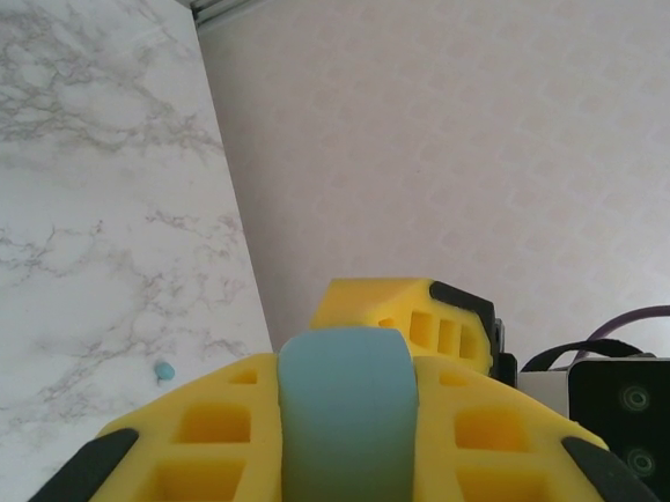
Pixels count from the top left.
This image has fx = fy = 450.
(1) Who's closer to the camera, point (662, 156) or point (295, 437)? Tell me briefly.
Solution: Point (295, 437) is closest.
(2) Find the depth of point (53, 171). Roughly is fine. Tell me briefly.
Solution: It's 43 centimetres away.
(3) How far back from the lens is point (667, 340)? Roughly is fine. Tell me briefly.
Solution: 59 centimetres from the camera.
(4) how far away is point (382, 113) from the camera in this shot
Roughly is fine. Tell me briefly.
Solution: Estimated at 70 centimetres.
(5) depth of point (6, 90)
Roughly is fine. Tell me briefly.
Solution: The depth is 40 centimetres.
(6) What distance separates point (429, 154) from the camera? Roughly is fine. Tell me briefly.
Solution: 68 centimetres, roughly.
